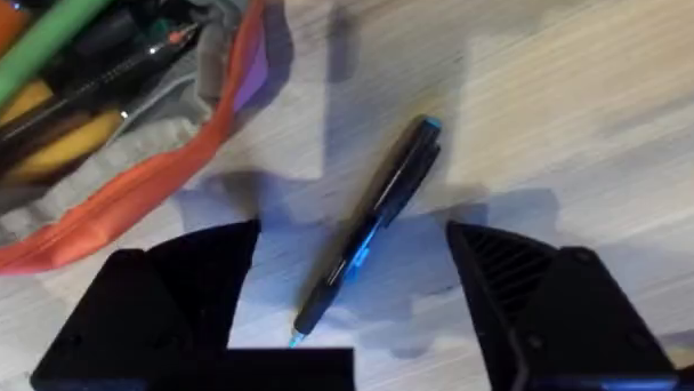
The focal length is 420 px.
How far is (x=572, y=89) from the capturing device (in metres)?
0.184

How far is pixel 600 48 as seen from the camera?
17.7cm

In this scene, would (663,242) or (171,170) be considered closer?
(171,170)

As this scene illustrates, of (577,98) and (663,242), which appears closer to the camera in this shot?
(577,98)

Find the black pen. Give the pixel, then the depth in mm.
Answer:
(371, 228), 201 mm

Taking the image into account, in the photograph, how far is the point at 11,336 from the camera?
0.781 feet

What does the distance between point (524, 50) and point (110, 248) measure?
0.223 m

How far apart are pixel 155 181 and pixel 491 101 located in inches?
5.56

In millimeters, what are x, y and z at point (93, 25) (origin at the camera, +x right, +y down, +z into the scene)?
(-91, -61, 149)

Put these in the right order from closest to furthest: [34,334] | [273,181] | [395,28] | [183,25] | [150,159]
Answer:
[150,159], [183,25], [395,28], [273,181], [34,334]

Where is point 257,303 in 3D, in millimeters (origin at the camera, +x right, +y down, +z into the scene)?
(-49, 59, 227)

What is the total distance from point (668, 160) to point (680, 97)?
2.9cm

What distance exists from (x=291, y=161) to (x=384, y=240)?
0.201ft

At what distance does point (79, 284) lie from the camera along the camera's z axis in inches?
8.85

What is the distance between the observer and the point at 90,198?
12.2cm

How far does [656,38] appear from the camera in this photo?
0.576ft

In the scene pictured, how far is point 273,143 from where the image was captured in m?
0.194

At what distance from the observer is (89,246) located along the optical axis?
0.429 ft
